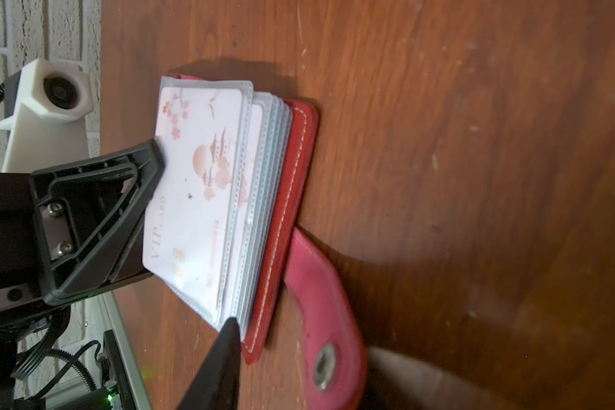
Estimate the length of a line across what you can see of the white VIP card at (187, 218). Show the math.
Real size ≈ 8.6 cm
Endpoints: (179, 291), (203, 88)
Apparent size = √((203 - 179)² + (291 - 88)²) = 204 px
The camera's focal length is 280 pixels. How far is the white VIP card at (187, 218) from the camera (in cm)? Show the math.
Depth = focal length · real size / apparent size = 280 · 8.6 / 204 = 11.8 cm
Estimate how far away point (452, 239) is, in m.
0.067
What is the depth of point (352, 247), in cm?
8.9
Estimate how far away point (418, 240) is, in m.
0.073
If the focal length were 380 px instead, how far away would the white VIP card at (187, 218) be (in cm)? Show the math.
Depth = focal length · real size / apparent size = 380 · 8.6 / 204 = 16.0 cm
